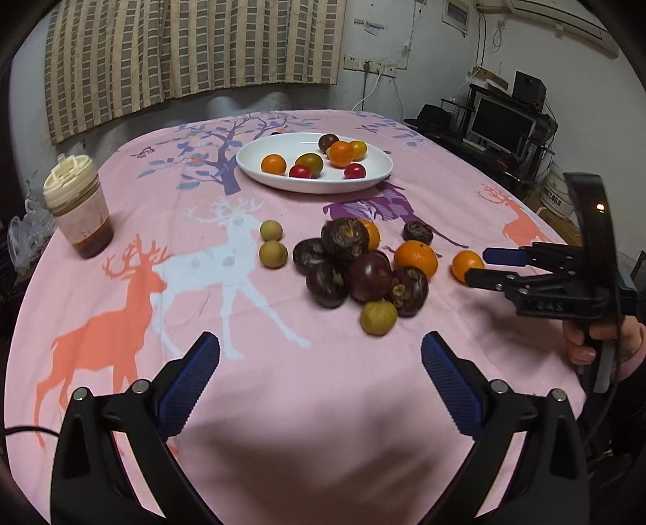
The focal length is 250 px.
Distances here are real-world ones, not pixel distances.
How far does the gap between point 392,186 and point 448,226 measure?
4.50 inches

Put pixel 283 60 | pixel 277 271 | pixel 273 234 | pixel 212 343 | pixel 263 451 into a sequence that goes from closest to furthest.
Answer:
pixel 212 343, pixel 263 451, pixel 277 271, pixel 273 234, pixel 283 60

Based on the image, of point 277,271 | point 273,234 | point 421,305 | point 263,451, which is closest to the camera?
point 263,451

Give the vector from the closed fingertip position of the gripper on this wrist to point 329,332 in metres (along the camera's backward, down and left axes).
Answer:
(-0.058, 0.017, -0.008)

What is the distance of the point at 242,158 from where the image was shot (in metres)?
0.36

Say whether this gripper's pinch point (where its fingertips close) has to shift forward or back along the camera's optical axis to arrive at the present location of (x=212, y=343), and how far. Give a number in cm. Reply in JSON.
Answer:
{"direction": "back", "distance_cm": 3.3}

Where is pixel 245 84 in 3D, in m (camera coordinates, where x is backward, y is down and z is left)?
(-0.819, -0.774, 0.316)

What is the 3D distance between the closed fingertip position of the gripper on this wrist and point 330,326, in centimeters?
6.4

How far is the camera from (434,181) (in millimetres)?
409

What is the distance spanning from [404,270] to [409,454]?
144 mm

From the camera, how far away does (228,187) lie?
0.34 meters

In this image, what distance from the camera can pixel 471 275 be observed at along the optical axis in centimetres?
19.6

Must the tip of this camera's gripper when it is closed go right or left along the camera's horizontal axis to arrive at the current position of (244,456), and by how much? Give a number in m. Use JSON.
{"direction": "left", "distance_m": 0.047}

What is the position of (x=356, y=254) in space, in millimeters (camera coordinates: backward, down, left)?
(-209, -10, -31)

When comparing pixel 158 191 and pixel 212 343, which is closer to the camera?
pixel 212 343

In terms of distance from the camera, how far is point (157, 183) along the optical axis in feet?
1.12

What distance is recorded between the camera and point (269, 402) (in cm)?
14.4

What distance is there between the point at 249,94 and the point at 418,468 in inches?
50.91

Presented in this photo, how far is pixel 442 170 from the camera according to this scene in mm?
451

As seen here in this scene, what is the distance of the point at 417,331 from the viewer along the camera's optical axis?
191 mm

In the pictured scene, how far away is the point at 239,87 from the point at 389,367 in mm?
1214

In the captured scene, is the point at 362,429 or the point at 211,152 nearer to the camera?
the point at 362,429

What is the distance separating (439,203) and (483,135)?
55.56 inches

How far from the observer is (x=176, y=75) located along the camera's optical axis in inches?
24.09

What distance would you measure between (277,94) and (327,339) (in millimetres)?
1199

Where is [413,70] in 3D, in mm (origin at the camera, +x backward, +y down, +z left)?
(-1063, -1171, -561)
